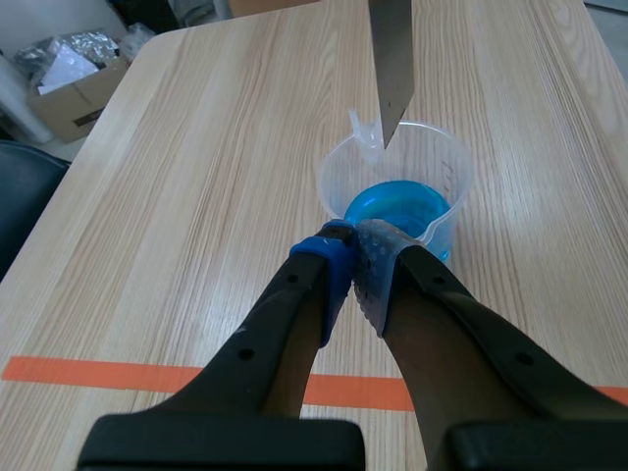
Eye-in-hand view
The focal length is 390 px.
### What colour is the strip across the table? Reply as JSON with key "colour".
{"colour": "orange"}

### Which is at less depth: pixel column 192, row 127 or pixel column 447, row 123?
pixel column 447, row 123

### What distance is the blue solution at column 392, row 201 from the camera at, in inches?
11.6

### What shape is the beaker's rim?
Round, with a spout

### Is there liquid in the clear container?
Yes, there is.

